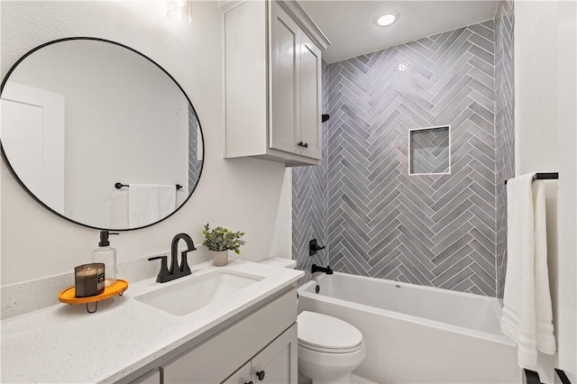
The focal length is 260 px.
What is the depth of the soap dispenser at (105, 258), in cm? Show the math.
Opposite edges: (107, 230), (105, 286)
True size ≈ 20.7 cm
Size in pixels = √((107 - 105)² + (286 - 230)²) = 56 px
Distance = focal length · true size / size in pixels = 260 · 20.7 / 56 = 96.1 cm
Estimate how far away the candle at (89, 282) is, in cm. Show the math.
Opposite edges: (89, 263), (89, 297)
True size ≈ 11.0 cm
Size in pixels = 297 - 263 = 34 px
Distance = focal length · true size / size in pixels = 260 · 11.0 / 34 = 84.1 cm
